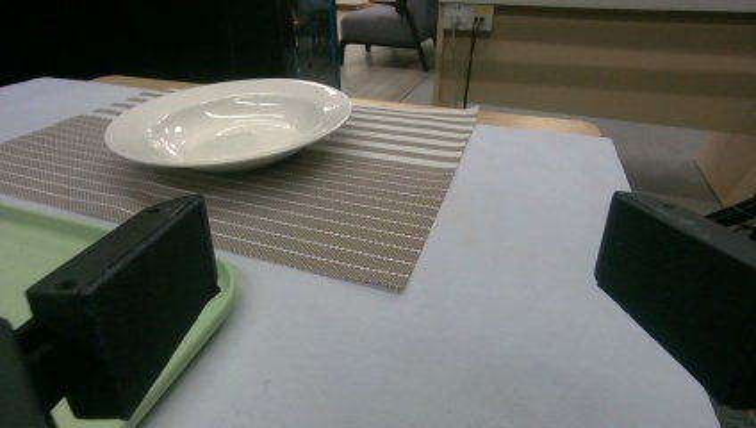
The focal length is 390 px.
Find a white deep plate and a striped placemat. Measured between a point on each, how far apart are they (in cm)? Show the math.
White deep plate: at (229, 125), depth ≈ 40.1 cm
Striped placemat: at (327, 213), depth ≈ 27.9 cm
Difference across the image ≈ 14.8 cm
Depth difference = 40.1 − 27.9 = 12.2 cm
Total distance = √(difference across the image² + depth difference²) = √(14.8² + 12.2²) = 19.2 cm
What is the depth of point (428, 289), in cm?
21.5
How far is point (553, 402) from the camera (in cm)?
15.9
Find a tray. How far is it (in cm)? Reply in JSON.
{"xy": [43, 236], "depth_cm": 25.4}
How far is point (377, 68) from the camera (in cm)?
342.1
